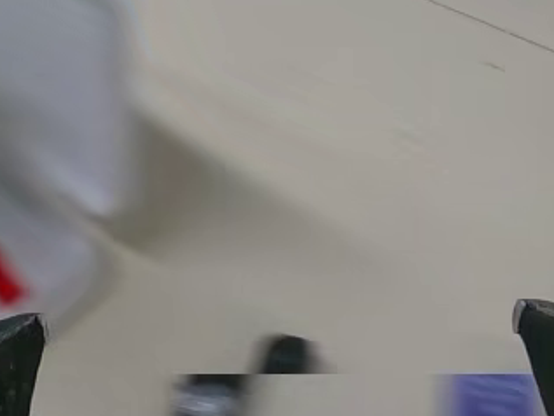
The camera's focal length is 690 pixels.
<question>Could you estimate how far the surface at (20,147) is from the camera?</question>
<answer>242 millimetres</answer>
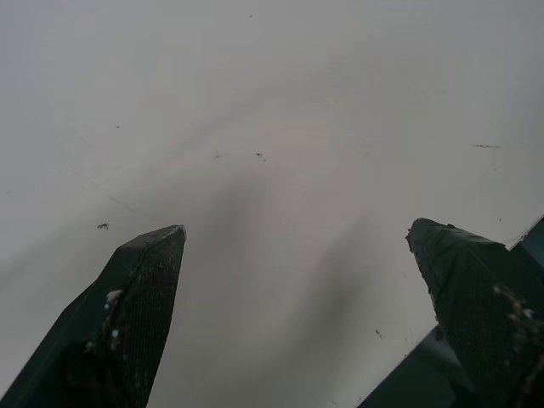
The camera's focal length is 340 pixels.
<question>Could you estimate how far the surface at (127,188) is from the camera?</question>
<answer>137 millimetres</answer>
